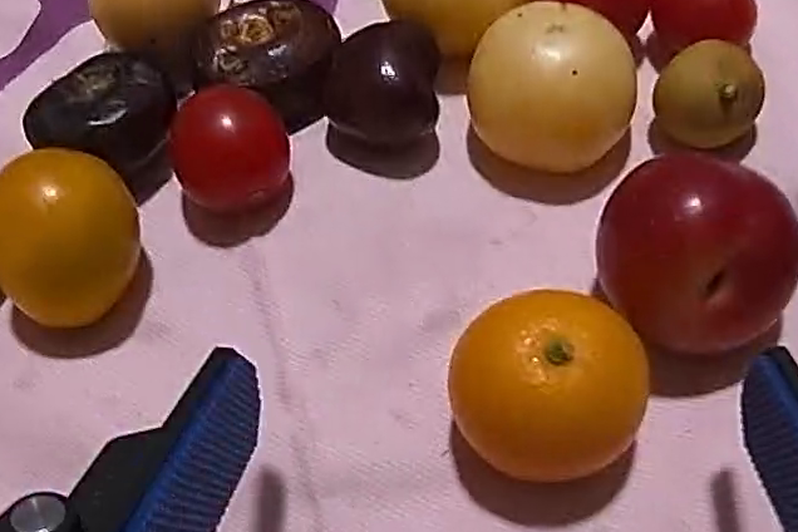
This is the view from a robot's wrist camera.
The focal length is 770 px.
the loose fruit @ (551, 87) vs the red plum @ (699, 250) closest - the red plum
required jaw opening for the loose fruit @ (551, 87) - 4.0cm
